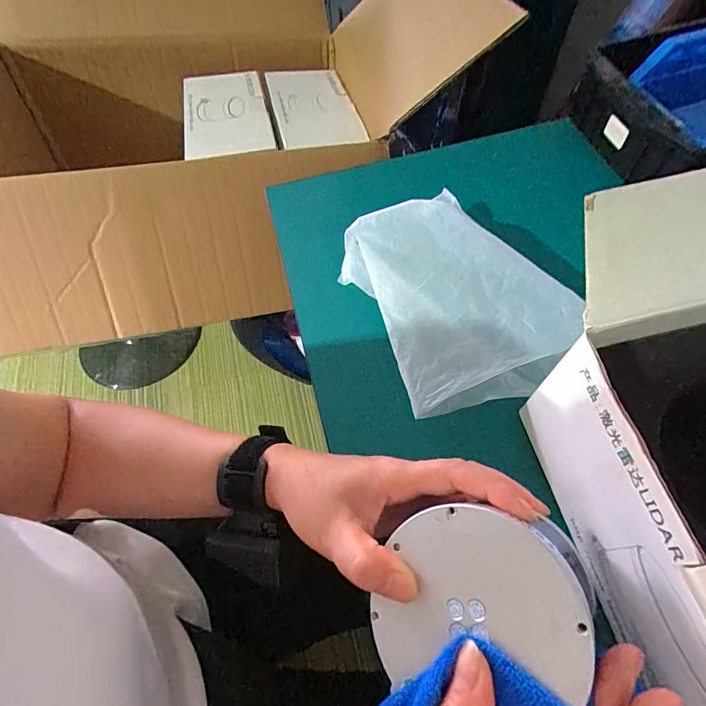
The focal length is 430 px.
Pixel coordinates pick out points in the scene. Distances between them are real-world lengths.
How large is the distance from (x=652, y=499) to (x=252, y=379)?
1179 mm

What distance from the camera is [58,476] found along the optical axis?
301mm

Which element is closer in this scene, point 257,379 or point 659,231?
point 659,231

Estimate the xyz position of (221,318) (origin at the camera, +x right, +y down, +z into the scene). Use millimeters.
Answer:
(-176, -46, 572)

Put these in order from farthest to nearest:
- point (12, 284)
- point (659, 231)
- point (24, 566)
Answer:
point (12, 284)
point (659, 231)
point (24, 566)

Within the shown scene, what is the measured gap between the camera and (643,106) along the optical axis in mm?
418

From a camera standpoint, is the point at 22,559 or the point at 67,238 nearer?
the point at 22,559

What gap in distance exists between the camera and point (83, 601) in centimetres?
20.0

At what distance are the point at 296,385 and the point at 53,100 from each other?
0.84m

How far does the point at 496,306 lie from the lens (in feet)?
1.16

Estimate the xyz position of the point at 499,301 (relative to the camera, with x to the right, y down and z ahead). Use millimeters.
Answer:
(122, -43, 355)

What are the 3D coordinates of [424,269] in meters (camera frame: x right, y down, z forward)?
(0.063, -0.073, 0.376)

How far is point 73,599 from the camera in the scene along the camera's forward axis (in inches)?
7.67

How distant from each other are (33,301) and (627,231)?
1.969ft

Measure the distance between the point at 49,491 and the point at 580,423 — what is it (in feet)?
1.17

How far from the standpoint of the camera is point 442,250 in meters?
0.38

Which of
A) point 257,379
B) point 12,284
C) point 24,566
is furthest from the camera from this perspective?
point 257,379

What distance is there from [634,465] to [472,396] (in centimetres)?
13.2

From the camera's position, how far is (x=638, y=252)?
0.760ft

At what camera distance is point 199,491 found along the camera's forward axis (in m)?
0.31

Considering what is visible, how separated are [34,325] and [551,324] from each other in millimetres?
574

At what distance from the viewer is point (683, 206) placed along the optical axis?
0.756ft

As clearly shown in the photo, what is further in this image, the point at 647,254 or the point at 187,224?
the point at 187,224
